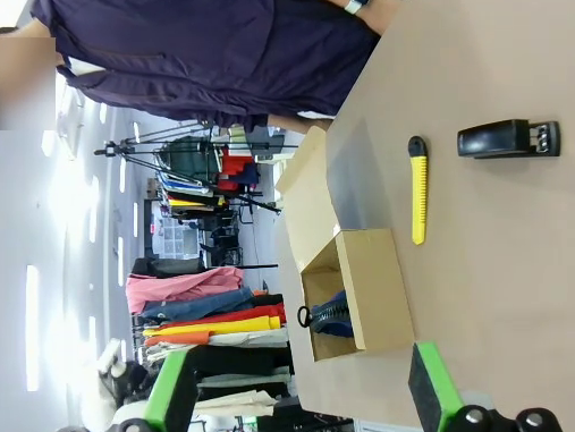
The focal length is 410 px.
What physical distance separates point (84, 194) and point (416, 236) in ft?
17.526

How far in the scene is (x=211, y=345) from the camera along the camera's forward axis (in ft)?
6.778

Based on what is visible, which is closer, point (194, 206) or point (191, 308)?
point (191, 308)

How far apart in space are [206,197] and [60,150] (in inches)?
78.93

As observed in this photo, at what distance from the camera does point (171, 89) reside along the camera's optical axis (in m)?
0.757

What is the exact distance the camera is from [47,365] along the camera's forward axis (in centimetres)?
324.9

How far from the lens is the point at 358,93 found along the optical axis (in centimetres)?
70.9

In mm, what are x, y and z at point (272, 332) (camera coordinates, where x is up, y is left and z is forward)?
(-610, 79, 2099)

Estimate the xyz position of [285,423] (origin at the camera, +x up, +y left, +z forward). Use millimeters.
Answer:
(-1410, 20, 2564)

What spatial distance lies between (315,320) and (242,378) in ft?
5.284

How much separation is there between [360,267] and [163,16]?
52.2 cm

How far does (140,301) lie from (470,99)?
2.180 meters

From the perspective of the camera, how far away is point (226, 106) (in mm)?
818

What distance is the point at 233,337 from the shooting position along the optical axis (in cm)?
206.3

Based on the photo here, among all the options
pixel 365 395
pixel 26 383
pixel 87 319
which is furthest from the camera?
pixel 87 319

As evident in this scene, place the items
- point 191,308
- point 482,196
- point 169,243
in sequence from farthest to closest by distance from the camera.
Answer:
point 169,243, point 191,308, point 482,196

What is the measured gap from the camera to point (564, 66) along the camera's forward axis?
295 mm

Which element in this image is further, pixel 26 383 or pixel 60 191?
pixel 60 191

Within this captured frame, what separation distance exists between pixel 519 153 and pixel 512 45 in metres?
0.118

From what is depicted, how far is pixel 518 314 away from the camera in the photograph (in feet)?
1.204

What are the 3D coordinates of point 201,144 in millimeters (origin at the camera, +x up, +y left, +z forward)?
(837, 1003, 4693)

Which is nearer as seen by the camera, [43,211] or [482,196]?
[482,196]

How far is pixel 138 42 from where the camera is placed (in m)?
0.647
